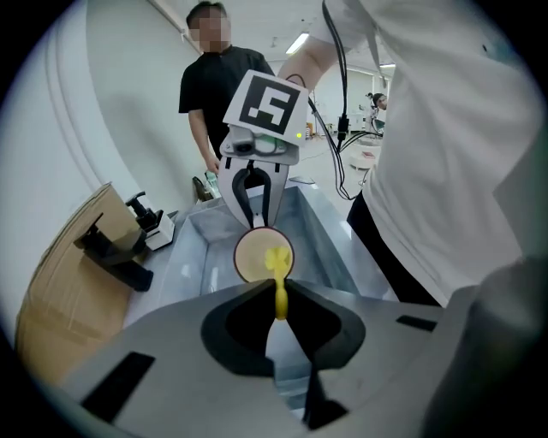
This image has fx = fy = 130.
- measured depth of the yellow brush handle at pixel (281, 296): 9.3 centimeters
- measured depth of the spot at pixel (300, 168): 234.0 centimeters
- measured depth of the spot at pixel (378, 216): 17.1 centimeters
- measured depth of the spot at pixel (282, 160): 16.5 centimeters
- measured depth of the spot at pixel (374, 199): 18.2 centimeters
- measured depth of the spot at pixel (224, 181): 16.5 centimeters
